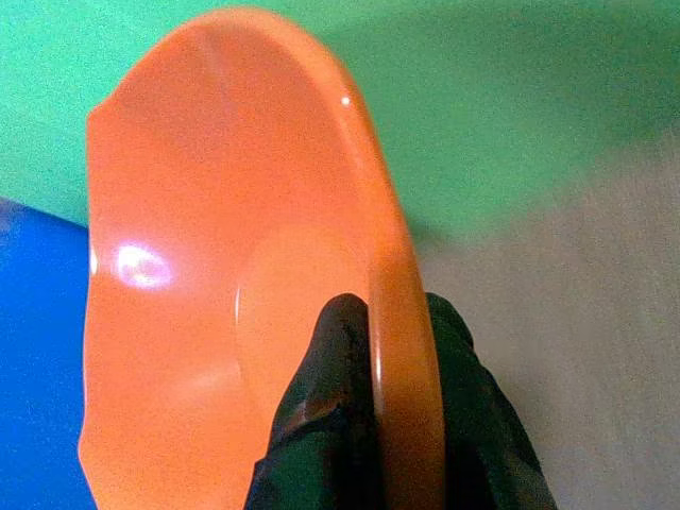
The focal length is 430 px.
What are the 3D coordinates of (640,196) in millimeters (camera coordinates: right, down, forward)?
(132, -24, 189)

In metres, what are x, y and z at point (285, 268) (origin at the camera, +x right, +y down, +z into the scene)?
(-0.020, 0.007, 0.157)

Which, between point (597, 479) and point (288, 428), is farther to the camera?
point (597, 479)

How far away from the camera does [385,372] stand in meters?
0.061

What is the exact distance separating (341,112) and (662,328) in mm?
162

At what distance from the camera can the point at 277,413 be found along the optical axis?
0.069 metres

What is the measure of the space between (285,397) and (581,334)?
0.551 ft

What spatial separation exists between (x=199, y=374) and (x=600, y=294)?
7.20 inches

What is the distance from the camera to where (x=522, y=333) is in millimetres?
217

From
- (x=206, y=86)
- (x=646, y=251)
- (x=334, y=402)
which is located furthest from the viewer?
(x=646, y=251)

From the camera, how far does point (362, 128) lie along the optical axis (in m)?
0.070

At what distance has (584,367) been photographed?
0.603 ft

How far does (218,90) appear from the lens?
0.138m

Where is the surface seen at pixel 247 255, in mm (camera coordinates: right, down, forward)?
(-38, 2, 174)

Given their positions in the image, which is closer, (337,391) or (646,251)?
(337,391)

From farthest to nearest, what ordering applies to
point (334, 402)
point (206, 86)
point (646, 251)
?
point (646, 251)
point (206, 86)
point (334, 402)

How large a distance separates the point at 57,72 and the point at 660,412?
0.954 feet

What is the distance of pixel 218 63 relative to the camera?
127mm

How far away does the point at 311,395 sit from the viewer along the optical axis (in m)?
0.066

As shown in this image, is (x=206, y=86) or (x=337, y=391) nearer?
(x=337, y=391)

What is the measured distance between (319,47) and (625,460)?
175mm

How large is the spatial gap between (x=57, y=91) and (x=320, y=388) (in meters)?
0.230

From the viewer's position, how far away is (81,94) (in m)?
0.215
